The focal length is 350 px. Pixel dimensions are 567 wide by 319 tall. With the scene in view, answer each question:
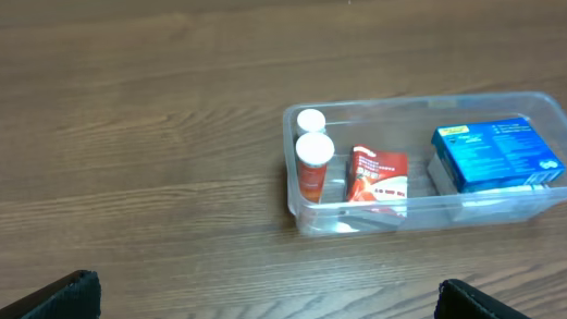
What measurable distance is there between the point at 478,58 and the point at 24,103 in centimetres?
73.7

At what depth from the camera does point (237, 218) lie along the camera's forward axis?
0.43 meters

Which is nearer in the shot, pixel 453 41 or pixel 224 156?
pixel 224 156

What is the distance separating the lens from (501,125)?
438 millimetres

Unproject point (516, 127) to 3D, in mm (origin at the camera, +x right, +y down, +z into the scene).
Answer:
(279, -38, 436)

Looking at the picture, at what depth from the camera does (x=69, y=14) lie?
0.62 m

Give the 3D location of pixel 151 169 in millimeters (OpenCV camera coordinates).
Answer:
(-177, 13, 466)

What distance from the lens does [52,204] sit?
0.43 m

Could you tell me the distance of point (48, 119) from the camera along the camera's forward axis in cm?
50.7

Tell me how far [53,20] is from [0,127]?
244 millimetres

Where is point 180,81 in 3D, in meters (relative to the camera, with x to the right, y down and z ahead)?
(-0.166, -0.125, 0.559)

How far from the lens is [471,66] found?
1.965 ft

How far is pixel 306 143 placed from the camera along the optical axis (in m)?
0.33

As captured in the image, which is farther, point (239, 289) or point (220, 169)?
point (220, 169)

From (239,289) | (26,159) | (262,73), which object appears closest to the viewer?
(239,289)

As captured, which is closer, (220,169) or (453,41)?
(220,169)

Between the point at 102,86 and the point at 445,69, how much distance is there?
1.820 feet

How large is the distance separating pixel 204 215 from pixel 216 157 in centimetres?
8.7

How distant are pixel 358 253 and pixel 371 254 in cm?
1.5

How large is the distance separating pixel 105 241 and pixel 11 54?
0.41 meters

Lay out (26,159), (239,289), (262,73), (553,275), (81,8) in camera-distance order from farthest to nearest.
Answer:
(81,8) → (262,73) → (26,159) → (553,275) → (239,289)

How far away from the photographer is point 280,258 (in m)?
0.41

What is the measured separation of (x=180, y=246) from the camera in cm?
40.9
